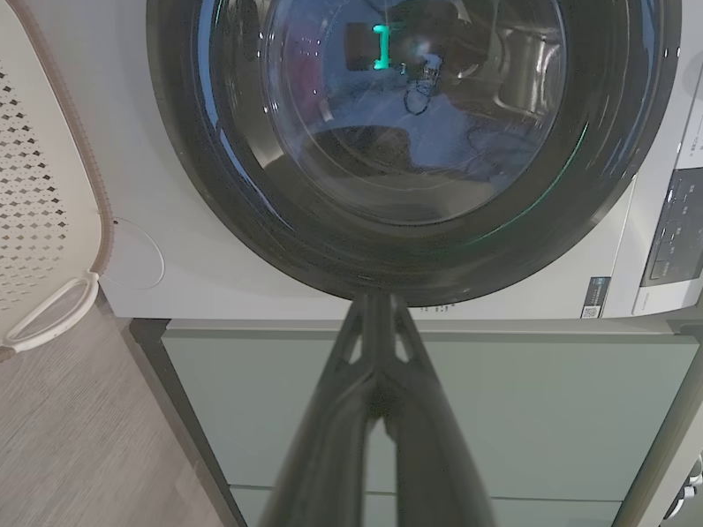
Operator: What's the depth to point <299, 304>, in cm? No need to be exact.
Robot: 59 centimetres
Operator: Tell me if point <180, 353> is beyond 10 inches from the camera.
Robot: yes
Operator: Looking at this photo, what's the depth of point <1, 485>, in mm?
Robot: 527 millimetres
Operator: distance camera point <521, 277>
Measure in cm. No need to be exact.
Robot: 48 centimetres
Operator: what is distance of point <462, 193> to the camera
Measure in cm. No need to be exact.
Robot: 48 centimetres
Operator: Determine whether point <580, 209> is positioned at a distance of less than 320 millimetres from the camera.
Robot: no
